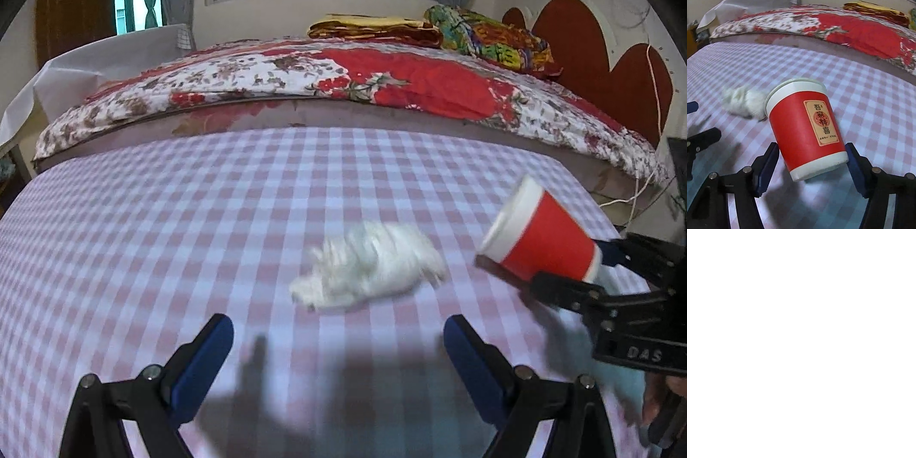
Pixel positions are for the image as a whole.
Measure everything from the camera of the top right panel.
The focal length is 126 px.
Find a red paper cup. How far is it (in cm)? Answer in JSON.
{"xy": [804, 126], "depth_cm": 9.7}
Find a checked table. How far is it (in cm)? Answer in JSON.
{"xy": [891, 114], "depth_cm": 17.1}
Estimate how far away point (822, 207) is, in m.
0.10
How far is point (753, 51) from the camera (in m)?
0.35
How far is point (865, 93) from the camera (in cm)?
20.2
